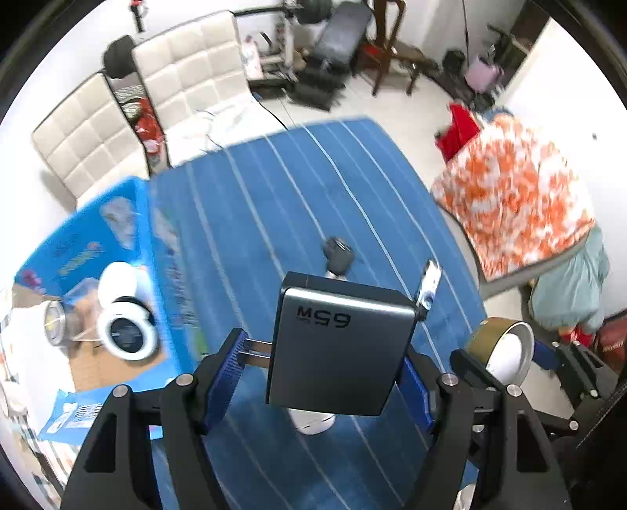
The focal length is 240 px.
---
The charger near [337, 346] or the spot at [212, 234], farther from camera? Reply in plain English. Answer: the spot at [212, 234]
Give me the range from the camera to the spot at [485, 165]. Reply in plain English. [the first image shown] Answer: Around 50.2 centimetres.
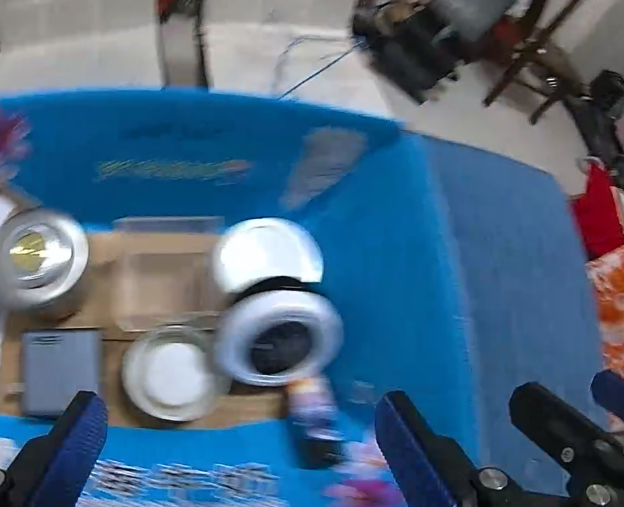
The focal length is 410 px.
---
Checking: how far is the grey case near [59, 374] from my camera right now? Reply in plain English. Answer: 21.0 centimetres.
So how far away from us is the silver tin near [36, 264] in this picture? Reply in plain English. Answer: Looks like 21.3 centimetres.
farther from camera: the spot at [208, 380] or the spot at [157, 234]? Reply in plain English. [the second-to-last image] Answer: The spot at [157, 234] is the farther one.
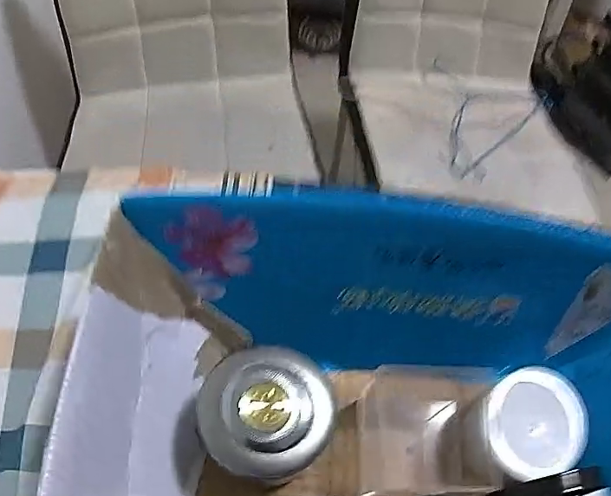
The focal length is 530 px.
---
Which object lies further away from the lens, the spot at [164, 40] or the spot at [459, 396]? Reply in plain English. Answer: It would be the spot at [164, 40].
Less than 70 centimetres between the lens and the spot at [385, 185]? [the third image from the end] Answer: yes
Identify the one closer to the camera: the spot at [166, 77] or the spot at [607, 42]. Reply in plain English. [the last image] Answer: The spot at [166, 77], by the look of it.
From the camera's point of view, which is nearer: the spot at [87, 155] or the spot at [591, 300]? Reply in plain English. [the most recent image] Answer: The spot at [591, 300] sits closer.
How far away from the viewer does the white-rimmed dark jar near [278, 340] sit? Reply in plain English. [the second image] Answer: Approximately 25.2 centimetres.
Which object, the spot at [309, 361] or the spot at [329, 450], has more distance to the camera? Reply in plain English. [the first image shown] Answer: I'd go with the spot at [329, 450].
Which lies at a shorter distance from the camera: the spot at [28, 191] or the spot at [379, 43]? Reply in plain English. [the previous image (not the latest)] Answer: The closer one is the spot at [28, 191].
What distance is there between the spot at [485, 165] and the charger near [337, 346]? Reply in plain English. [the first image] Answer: It's about 69.5 centimetres.
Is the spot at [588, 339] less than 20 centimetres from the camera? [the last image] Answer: no
